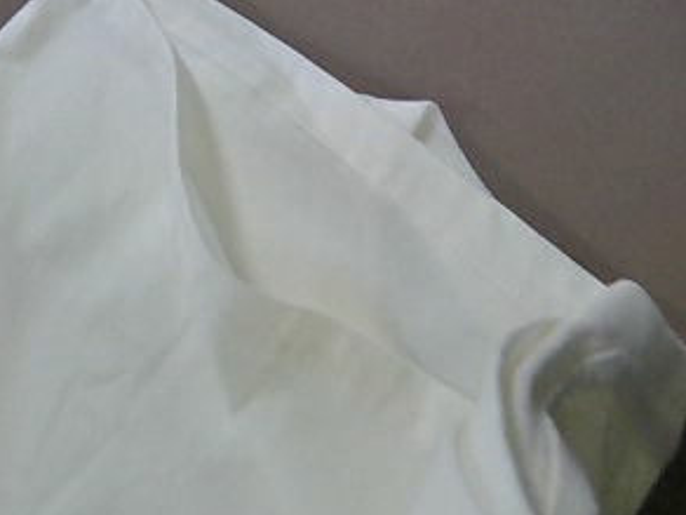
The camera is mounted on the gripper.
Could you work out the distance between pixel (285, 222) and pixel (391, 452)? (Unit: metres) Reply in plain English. About 0.079 metres.
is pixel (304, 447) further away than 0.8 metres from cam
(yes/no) no
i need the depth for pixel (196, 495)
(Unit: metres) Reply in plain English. Estimated at 0.349 metres.
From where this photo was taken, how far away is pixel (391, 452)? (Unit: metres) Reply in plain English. It's 0.330 metres away.
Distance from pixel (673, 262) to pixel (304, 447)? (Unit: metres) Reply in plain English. That's roughly 0.123 metres.
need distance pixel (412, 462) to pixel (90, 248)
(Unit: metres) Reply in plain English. Best guess: 0.130 metres.
